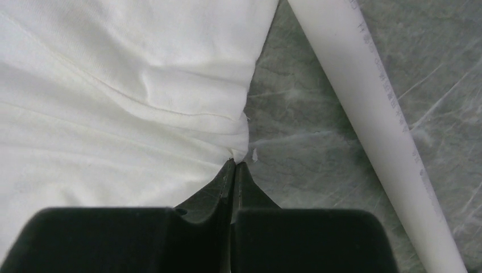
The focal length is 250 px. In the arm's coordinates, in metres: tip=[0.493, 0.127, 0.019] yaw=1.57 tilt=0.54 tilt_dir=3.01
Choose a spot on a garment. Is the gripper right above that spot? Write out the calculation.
Garment: at (126, 74)
Going straight down, the gripper lands at: (235, 162)
Offset right in the image ≈ -0.057 m
Offset up in the image ≈ 0.055 m
Image right, in the arm's axes = (cos(yaw), sin(yaw)) = (cos(1.57), sin(1.57)) = (0.001, 1.000)
Image up, in the arm's axes = (-sin(yaw), cos(yaw)) = (-1.000, 0.001)
Move = offset right × image right + offset up × image up = -0.057 × (0.001, 1.000) + 0.055 × (-1.000, 0.001) = (-0.055, -0.057) m
Goal = tip + move = (0.493, 0.127) + (-0.055, -0.057) = (0.438, 0.070) m
Distance to move = √((-0.055)² + (-0.057)²) = 0.079 m
Lined up (within 0.02 m)? 0.079 ≥ 0.02, so no
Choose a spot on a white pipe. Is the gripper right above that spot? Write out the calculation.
White pipe: at (330, 18)
Going straight down, the gripper lands at: (235, 162)
Offset right in the image ≈ 0.043 m
Offset up in the image ≈ 0.080 m
Image right, in the arm's axes = (cos(yaw), sin(yaw)) = (cos(1.57), sin(1.57)) = (0.001, 1.000)
Image up, in the arm's axes = (-sin(yaw), cos(yaw)) = (-1.000, 0.001)
Move = offset right × image right + offset up × image up = 0.043 × (0.001, 1.000) + 0.080 × (-1.000, 0.001) = (-0.080, 0.043) m
Goal = tip + move = (0.493, 0.127) + (-0.080, 0.043) = (0.413, 0.170) m
Distance to move = √((-0.080)² + 0.043²) = 0.091 m
Lined up (within 0.02 m)? 0.091 ≥ 0.02, so no
